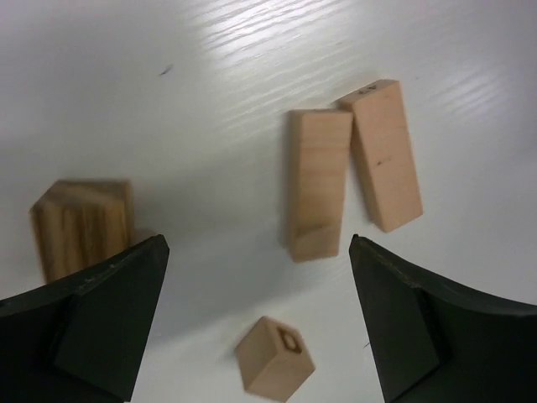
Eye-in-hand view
If the goal is to get the lettered block at (381,146) nearer the photo's vertical midline, should I tap its right or left side?
Right.
If the hand sits mid-frame, which side of it, right or left, has more room to spare because of the lettered block at (381,146)?
Left.
